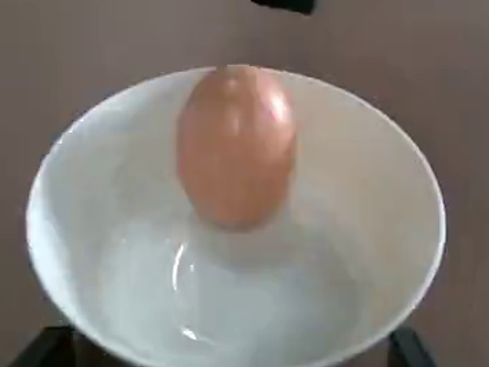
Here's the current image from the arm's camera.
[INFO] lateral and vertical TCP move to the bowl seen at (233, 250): Left by 3 mm, up by 14 mm
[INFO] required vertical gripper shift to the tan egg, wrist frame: Up by 54 mm
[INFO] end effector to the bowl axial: 38 mm
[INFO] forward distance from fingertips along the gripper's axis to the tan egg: 27 mm
